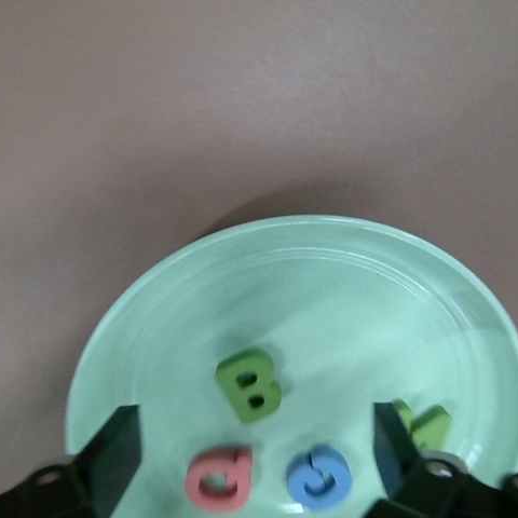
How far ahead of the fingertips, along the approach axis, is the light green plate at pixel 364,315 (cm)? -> 2.8 centimetres.
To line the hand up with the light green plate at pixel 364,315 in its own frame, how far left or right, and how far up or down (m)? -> Right: 0.047 metres; up: 0.032 metres.
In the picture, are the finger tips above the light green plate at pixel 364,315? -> No.
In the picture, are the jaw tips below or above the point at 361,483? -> Above.
